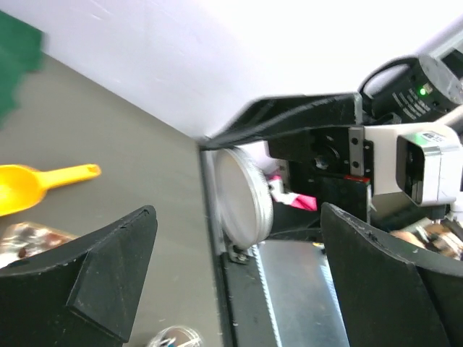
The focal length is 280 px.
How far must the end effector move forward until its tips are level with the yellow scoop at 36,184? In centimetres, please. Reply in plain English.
Ignoring sideways offset, the yellow scoop at 36,184 is ahead of the fingertips along the tool axis by 14.1cm.
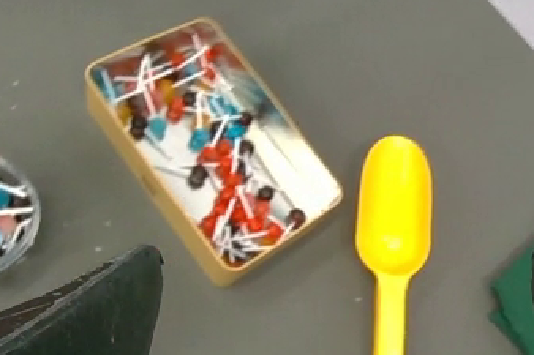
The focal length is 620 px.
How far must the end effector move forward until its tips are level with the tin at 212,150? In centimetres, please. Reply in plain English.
Ignoring sideways offset, the tin at 212,150 is ahead of the fingertips along the tool axis by 26.2cm.
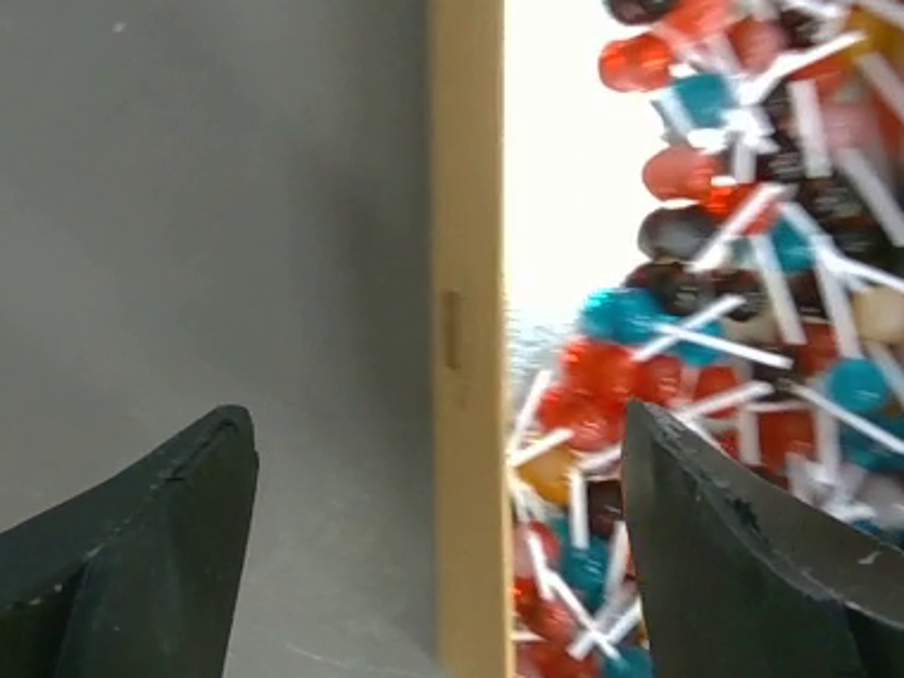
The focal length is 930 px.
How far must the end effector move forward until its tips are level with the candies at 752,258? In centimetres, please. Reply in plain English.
Ignoring sideways offset, the candies at 752,258 is ahead of the fingertips along the tool axis by 7.8cm.
